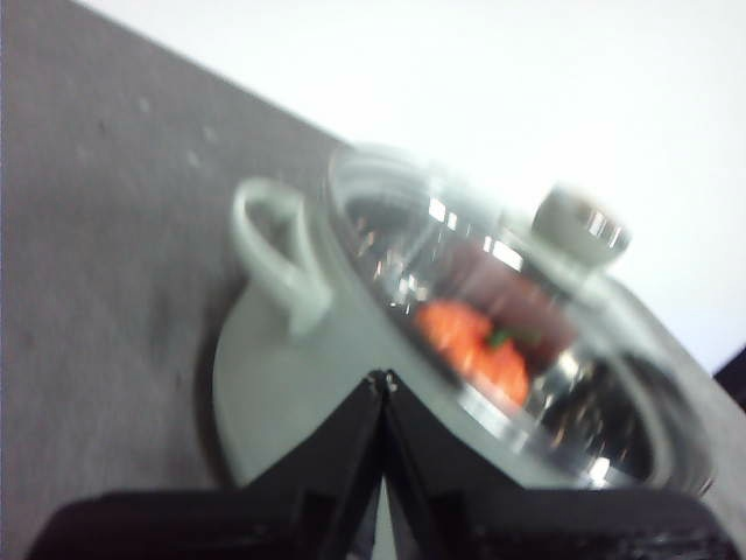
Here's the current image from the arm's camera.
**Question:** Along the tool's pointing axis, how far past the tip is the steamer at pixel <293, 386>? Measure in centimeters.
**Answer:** 7.8 centimeters from the fingertips.

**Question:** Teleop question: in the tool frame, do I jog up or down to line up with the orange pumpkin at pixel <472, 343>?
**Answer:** In the tool frame, the vertical direction toward the orange pumpkin at pixel <472, 343> is down.

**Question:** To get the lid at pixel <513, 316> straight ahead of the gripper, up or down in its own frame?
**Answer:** For pointing at the lid at pixel <513, 316>, the required vertical shift in gripper coordinates is down.

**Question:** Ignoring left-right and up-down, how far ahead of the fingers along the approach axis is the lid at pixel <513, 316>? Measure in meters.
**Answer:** About 0.195 meters.

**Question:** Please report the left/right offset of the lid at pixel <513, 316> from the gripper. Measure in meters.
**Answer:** For the lid at pixel <513, 316>: 0.084 meters to the right.

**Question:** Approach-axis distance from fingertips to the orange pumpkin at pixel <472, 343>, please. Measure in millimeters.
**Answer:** Around 155 millimeters forward.

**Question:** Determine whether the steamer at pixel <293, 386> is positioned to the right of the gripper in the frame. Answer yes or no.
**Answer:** no

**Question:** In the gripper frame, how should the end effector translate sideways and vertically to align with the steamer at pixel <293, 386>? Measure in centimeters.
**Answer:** The alignment correction needed for the steamer at pixel <293, 386> in the gripper frame is 3.7 centimeters to the left and 4.8 centimeters down.

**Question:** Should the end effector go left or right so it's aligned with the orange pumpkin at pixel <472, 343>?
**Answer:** For the orange pumpkin at pixel <472, 343>, it's right.

